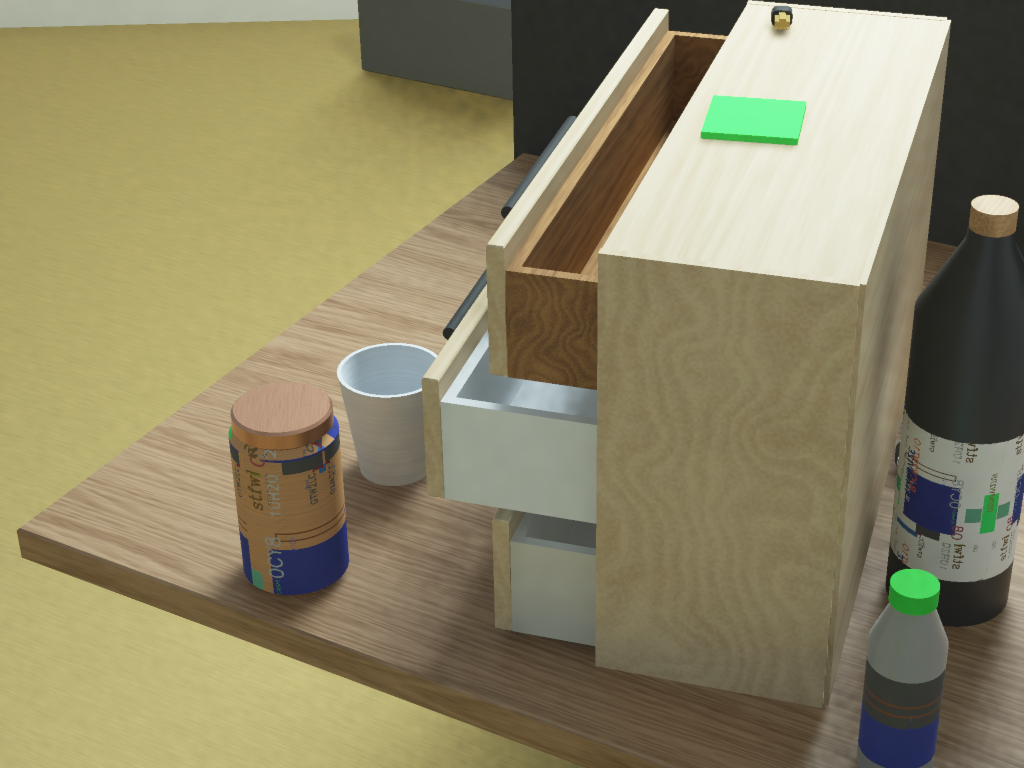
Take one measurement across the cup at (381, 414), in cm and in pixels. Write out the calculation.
Real size: about 11.3 cm
Opposite edges: (375, 482), (389, 343)
Apparent size = sqrt((389 - 375)^2 + (482 - 343)^2) = 140 px
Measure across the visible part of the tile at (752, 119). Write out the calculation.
Real size: about 6.6 cm
Opposite edges: (706, 116), (802, 123)
Apparent size = sqrt((802 - 706)^2 + (123 - 116)^2) = 96 px
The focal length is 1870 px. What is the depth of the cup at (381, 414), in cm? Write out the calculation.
Depth = focal length * real size / apparent size = 1870 * 11.3 / 140 = 150.9 cm
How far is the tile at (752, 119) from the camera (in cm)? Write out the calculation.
Depth = focal length * real size / apparent size = 1870 * 6.6 / 96 = 128.6 cm
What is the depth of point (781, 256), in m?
1.133
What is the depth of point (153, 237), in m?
3.366
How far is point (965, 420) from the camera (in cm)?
124.9
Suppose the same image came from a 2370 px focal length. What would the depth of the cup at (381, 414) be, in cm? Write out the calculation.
Depth = focal length * real size / apparent size = 2370 * 11.3 / 140 = 191.3 cm
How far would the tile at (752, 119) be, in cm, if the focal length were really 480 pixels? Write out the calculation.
Depth = focal length * real size / apparent size = 480 * 6.6 / 96 = 33.0 cm
